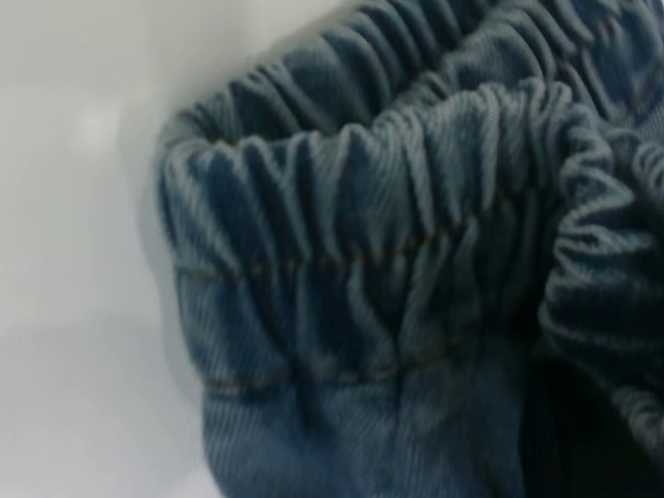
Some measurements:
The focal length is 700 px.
Point (620, 484) is at a depth of 9 cm.
distance from point (612, 377) to point (526, 456) is roughly 2 cm
The depth of point (591, 392) is 11 cm.
Seen from the camera, point (612, 377) lies at a depth of 11 cm.
The camera sees point (52, 219) at a depth of 11 cm.
The estimated depth of point (528, 396) from the camera is 12 cm.
Point (526, 456) appears at a camera distance of 12 cm.
